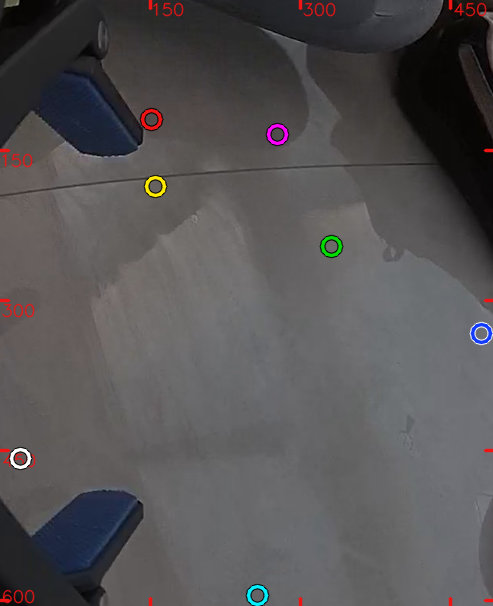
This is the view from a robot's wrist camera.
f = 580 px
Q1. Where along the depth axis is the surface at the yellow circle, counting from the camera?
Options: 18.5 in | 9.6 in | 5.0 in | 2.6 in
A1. 9.6 in

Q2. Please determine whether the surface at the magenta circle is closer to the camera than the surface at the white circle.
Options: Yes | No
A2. No

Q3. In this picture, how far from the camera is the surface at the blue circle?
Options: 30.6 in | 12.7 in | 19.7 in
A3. 12.7 in

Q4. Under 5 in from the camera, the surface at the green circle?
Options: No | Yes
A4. No

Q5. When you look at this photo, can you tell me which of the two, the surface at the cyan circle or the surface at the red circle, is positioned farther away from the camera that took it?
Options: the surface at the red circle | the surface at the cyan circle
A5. the surface at the red circle

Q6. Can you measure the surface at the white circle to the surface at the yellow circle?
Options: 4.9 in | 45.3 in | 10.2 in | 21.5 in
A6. 4.9 in

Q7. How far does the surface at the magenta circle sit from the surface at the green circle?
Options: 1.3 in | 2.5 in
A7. 2.5 in

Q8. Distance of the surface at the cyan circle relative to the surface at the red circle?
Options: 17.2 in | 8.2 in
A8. 8.2 in

